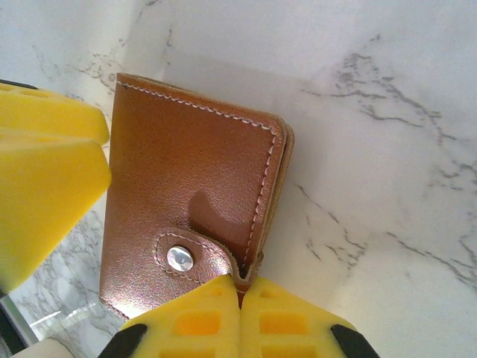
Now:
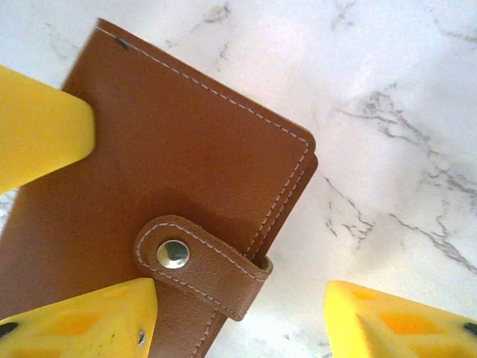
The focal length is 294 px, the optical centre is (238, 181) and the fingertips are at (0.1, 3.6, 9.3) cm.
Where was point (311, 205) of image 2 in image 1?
[286, 221]
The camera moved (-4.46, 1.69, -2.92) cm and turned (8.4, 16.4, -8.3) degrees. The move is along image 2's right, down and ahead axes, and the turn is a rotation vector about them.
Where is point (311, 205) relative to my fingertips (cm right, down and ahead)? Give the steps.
Match in image 1: (286, 221)
Lens distortion: small
Corrected for the turn = (286, 221) rotated by (-8.4, -16.4, 8.3) degrees = (192, 267)
Disparity in x = 192 - 311 = -119 px
Pixels from centre = 192 - 238 = -46 px
Depth = (focal length × move right - pixels from centre × move ahead) / disparity = (294 × (-4.46) - (-46) × (-2.92)) / (-119) = (-1311.24 - 134.32) / (-119) = -1445.56 / (-119) = 12.1 cm
Right of the camera = (x - centre x) × depth / focal length = (311 - 238) × 12.1 / 294 = 3.0 cm
Down from the camera = (y - centre y) × depth / focal length = (205 - 181) × 12.1 / 294 = 1.0 cm
From the fingertips = (right, down, depth) - fingertips = (3.0, 1.0, 12.1) - (0.1, 3.6, 9.3) = (2.9, -2.6, 2.8) cm
Between the fingers? no
